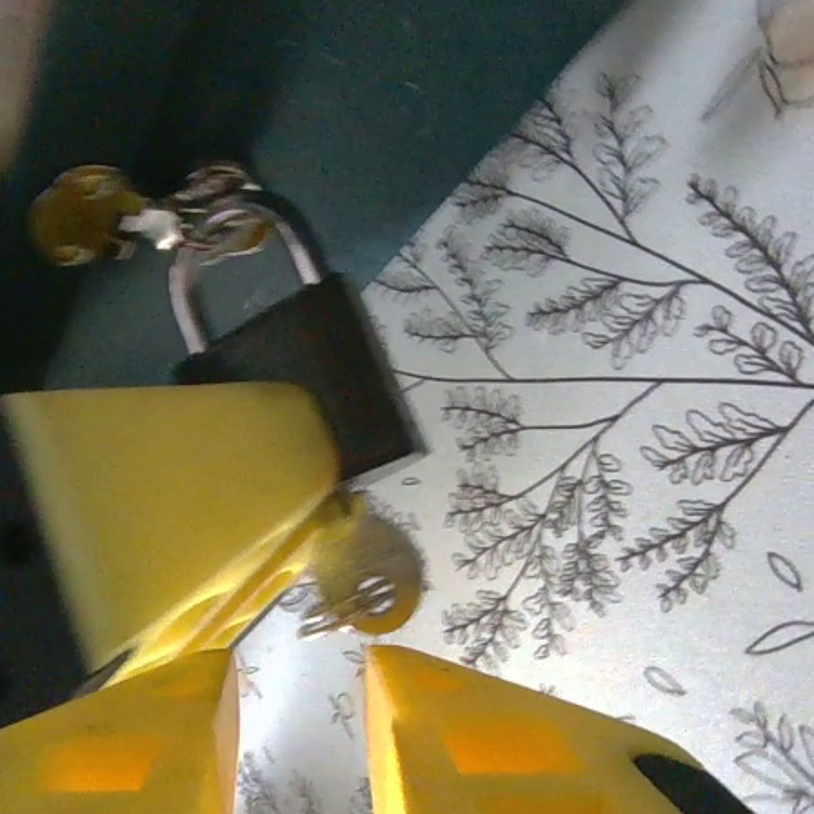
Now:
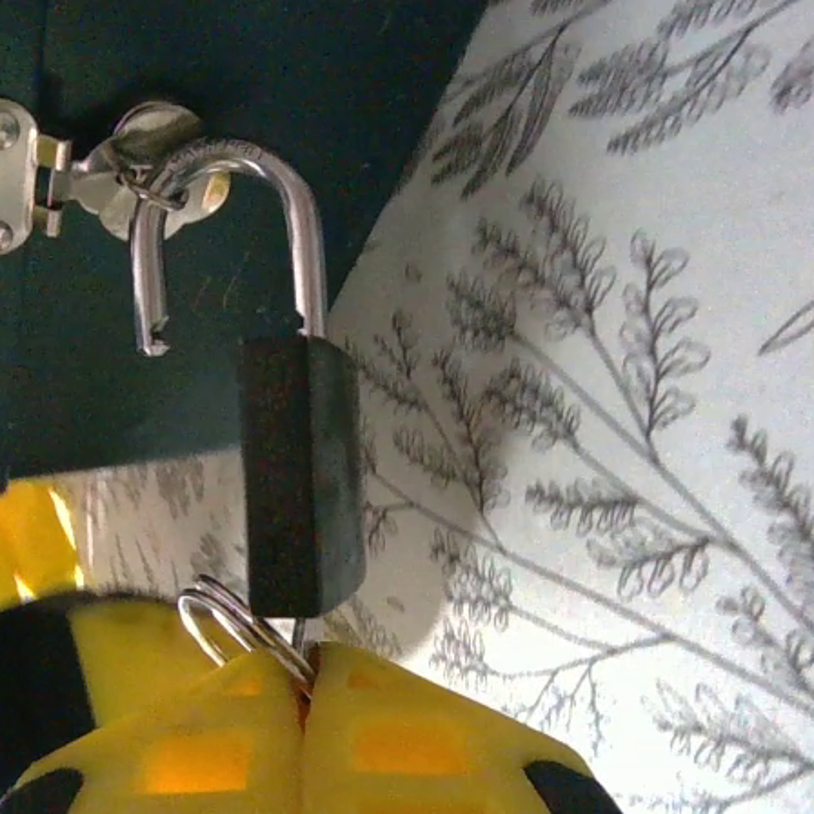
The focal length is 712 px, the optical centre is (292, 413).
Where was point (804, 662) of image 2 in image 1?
[768, 344]
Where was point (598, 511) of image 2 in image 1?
[590, 304]
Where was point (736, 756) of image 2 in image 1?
[727, 456]
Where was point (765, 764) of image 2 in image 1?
[751, 449]
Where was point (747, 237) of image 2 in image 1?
[682, 43]
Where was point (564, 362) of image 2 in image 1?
[552, 196]
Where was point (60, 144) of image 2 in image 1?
moved
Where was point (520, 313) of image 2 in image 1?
[511, 174]
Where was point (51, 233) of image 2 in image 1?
moved
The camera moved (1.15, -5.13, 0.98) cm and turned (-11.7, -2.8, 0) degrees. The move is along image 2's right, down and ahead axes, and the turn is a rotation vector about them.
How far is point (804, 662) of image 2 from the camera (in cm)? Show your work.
In image 1: (768, 344)
Lens distortion: small
Corrected for the turn = (768, 344) rotated by (11.7, 2.8, 0) degrees = (842, 187)
Shift in y = 187 − 662 = -475 px
Pixels from centre = 187 − 413 = -226 px
Depth = (focal length × move down − pixels from centre × move ahead) / shift = (712 × (-5.13) − (-226) × 0.98) / (-475) = (-3652.56 − (-221.48)) / (-475) = -3431.08 / (-475) = 7.2 cm
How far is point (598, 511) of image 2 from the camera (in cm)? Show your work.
In image 1: (590, 304)
Lens distortion: small
Corrected for the turn = (590, 304) rotated by (11.7, 2.8, 0) degrees = (650, 144)
Shift in y = 144 − 511 = -367 px
Pixels from centre = 144 − 413 = -269 px
Depth = (focal length × move down − pixels from centre × move ahead) / shift = (712 × (-5.13) − (-269) × 0.98) / (-367) = (-3652.56 − (-263.62)) / (-367) = -3388.94 / (-367) = 9.2 cm
